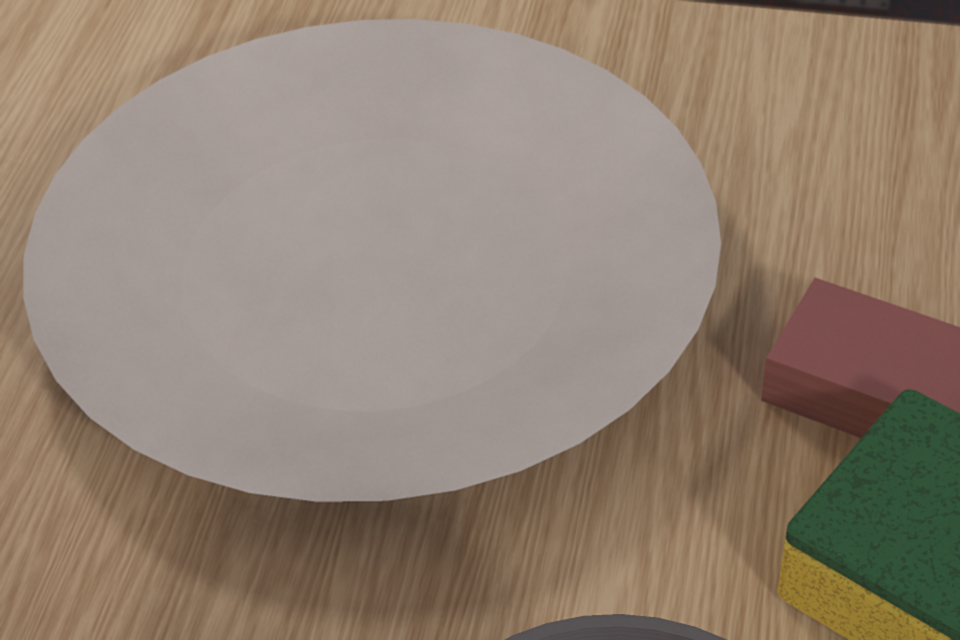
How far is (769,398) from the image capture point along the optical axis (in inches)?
20.01

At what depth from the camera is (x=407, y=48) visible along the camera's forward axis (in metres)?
0.603

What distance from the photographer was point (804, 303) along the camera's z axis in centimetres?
51.2

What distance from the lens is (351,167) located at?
0.580 meters

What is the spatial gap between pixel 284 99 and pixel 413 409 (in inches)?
5.45

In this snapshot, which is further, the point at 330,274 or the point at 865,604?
the point at 330,274

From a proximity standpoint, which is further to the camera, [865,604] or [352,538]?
[352,538]

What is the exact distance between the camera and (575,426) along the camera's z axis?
18.99 inches

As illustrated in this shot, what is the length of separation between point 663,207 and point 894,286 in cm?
7.3

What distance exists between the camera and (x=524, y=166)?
575 mm

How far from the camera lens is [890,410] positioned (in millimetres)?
467

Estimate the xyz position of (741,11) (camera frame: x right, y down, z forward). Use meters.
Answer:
(0.092, -0.109, 0.637)

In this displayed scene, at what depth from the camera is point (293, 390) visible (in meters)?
0.514

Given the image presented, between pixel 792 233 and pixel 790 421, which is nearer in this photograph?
pixel 790 421

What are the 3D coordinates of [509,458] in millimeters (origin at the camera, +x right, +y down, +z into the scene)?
(8, 36, 475)

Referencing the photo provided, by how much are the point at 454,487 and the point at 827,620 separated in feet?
0.329

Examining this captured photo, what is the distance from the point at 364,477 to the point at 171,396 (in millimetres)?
66
